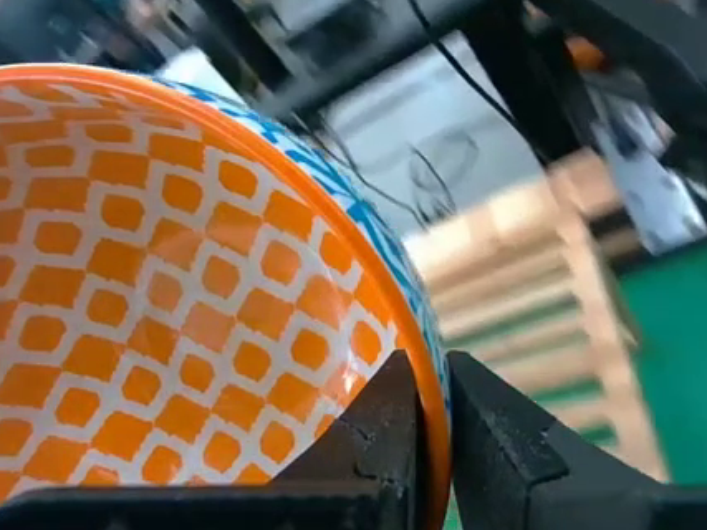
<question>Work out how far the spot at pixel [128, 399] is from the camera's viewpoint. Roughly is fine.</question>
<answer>~15 cm</answer>
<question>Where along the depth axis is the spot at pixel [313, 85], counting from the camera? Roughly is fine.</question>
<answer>~85 cm</answer>
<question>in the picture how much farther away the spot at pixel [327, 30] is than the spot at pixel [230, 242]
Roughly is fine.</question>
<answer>~73 cm</answer>
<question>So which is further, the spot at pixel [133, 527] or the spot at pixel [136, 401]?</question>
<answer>the spot at pixel [136, 401]</answer>
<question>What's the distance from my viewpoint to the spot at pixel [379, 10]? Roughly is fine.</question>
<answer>~83 cm</answer>
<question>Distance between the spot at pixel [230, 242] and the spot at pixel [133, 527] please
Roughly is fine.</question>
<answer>~10 cm</answer>
